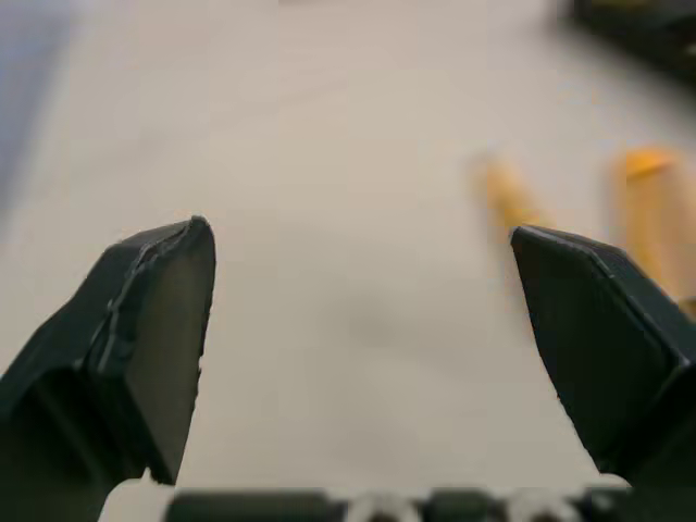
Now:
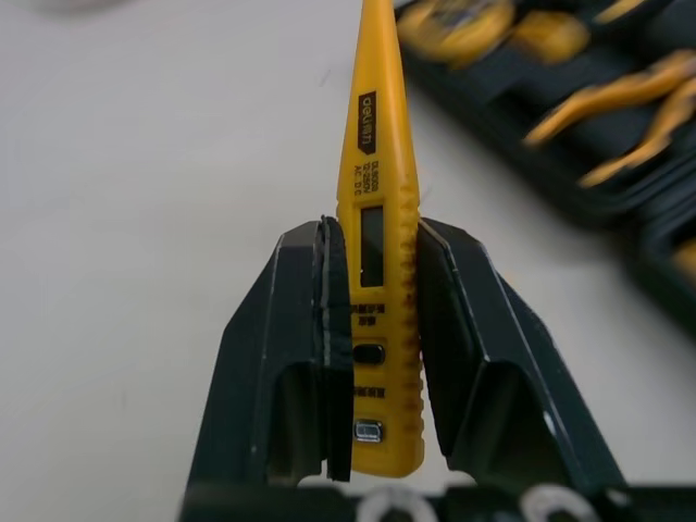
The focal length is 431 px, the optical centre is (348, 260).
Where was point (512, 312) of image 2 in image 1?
on the gripper
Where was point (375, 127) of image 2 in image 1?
out of view
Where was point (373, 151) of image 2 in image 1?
out of view
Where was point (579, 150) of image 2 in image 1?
out of view
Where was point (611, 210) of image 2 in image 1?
out of view
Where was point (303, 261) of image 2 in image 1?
on the gripper
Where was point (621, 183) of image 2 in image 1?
out of view
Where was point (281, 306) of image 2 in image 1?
on the gripper
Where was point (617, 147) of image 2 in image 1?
out of view
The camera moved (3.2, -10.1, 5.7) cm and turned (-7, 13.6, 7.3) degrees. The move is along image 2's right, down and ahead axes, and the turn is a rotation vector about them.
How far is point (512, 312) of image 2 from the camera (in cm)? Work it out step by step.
In image 1: it moves with the camera, so can't triangulate
Estimated depth ≈ 6.2 cm
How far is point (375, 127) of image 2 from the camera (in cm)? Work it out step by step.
In image 1: out of view, so can't triangulate
Estimated depth ≈ 9.3 cm
